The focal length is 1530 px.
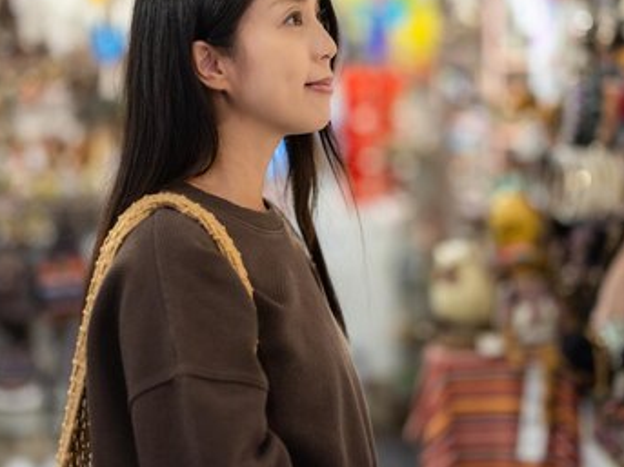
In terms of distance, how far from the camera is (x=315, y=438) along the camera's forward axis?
1820 millimetres

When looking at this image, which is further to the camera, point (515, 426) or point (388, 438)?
point (388, 438)

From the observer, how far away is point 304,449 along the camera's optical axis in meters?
1.82

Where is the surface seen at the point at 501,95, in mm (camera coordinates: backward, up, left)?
(-6884, 626, -857)

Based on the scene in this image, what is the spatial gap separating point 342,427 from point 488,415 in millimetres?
3034

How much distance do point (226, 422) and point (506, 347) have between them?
3.42 meters

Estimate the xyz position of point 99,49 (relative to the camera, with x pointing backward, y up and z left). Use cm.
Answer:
(-611, 73, 85)

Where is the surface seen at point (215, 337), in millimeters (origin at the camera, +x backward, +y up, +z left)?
(-1699, -115, 107)

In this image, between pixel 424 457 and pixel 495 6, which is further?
pixel 495 6

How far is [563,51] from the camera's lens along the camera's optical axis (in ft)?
19.7

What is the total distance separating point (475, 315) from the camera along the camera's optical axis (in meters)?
5.70

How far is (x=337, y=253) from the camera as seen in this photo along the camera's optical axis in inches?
290

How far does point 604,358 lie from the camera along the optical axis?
461 centimetres

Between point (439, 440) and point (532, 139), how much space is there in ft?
5.73

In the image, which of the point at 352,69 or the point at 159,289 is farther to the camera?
the point at 352,69

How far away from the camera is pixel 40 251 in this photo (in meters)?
6.54

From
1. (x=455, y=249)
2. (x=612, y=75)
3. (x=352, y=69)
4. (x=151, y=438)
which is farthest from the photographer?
(x=352, y=69)

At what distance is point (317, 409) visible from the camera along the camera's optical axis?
1828 mm

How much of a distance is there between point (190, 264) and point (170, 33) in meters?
0.32

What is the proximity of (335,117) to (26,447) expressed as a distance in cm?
298

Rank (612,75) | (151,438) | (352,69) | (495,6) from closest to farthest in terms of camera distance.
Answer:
1. (151,438)
2. (612,75)
3. (495,6)
4. (352,69)

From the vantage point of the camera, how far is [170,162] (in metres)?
1.89

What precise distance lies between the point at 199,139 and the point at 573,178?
346 centimetres
